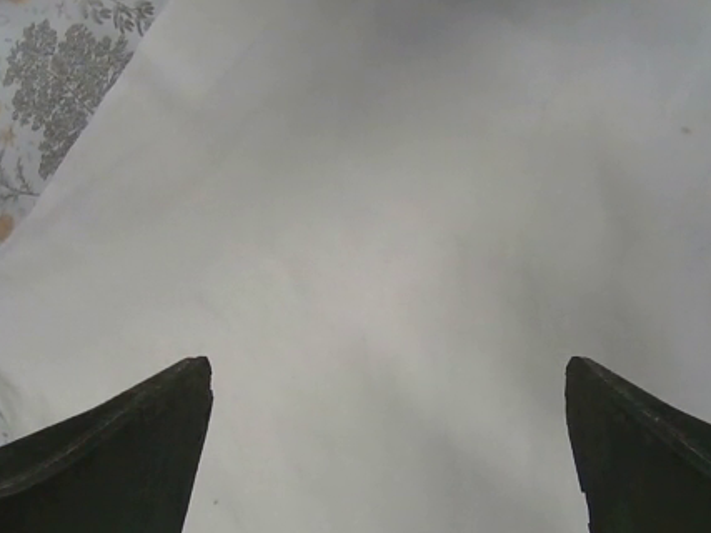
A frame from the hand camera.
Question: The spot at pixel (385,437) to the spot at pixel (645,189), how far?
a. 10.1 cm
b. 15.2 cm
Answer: b.

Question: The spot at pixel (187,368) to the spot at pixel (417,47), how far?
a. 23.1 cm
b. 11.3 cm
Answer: a.

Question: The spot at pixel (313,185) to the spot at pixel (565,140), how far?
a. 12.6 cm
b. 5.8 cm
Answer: a.

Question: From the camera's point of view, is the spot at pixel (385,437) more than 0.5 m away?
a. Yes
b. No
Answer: b.

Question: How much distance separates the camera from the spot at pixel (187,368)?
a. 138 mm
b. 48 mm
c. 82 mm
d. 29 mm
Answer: a.

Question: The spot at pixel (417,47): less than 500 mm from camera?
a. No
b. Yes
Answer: b.

